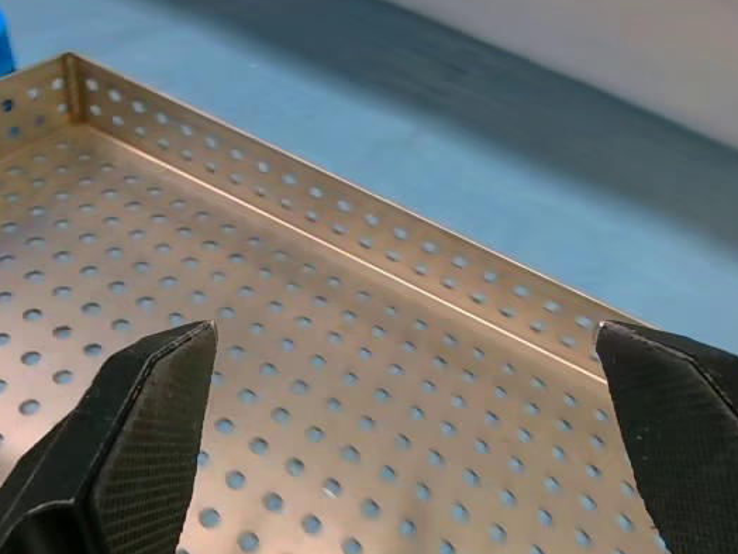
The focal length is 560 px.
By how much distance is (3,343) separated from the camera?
19.8 cm

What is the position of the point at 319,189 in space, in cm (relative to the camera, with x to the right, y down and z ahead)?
(-2.4, -4.1, 26.1)

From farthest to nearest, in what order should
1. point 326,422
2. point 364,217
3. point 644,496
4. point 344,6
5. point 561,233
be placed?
point 344,6 > point 561,233 > point 364,217 > point 326,422 > point 644,496

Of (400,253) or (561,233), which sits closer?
(400,253)

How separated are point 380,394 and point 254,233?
10.1 centimetres

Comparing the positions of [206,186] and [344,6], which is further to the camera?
[344,6]

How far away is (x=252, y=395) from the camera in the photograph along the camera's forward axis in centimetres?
20.9

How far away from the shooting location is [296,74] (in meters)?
0.376

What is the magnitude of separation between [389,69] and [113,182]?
0.735 ft

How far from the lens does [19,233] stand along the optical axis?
233mm

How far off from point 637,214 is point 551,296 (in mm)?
145

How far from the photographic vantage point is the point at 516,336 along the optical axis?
263 mm

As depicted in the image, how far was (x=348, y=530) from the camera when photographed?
0.183 meters

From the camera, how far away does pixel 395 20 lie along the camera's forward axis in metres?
0.469

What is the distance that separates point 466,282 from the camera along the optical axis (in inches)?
10.21

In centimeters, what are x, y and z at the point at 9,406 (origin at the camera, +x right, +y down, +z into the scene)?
(-12.2, 4.4, 18.1)

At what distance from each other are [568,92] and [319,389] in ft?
1.147

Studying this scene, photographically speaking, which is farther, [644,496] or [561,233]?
[561,233]

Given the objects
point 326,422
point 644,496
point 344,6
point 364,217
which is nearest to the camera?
point 644,496

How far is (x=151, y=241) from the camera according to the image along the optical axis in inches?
9.77

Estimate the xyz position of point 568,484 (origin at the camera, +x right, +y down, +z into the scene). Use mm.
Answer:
(76, 80, 216)

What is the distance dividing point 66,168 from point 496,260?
0.211m

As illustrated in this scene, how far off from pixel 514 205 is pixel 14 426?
0.887 ft
